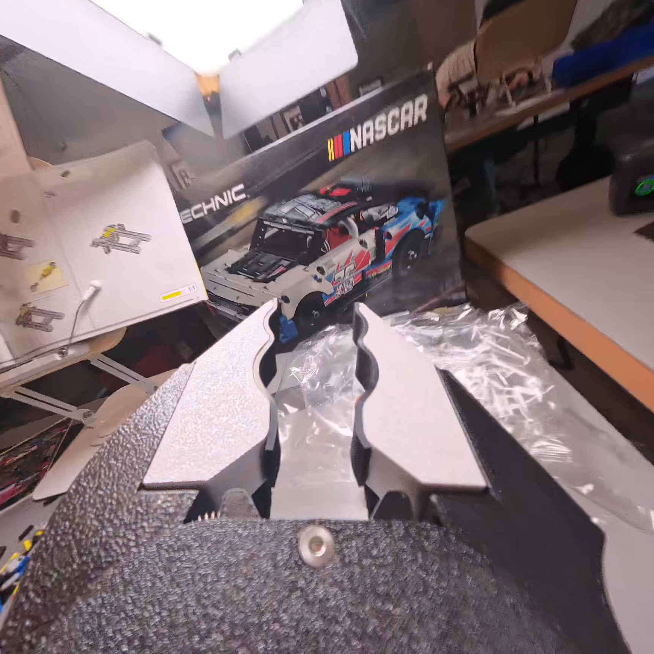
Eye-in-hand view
Which is nearer in depth, the surface at x=252, y=419 or the instruction booklet seen at x=93, y=243? Format: JSON
=> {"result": "surface at x=252, y=419"}
Roughly how far is the surface at x=69, y=80 from the instruction booklet seen at x=93, y=243 in the actual scene (cm)? Format: JSON
=> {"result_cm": 312.4}
Is the surface at x=493, y=309 more distant from the camera than 70 centimetres? Format: JSON
=> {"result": false}
Depth estimate for the surface at x=521, y=466, please. Answer in cm. Format: JSON
=> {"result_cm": 6.7}
How far away from the viewer does the surface at x=69, y=80 sit (cm)? Format: JSON
=> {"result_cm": 229.0}
What is the depth value of the surface at x=333, y=449 (cm)? Format: JSON
=> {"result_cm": 28.0}
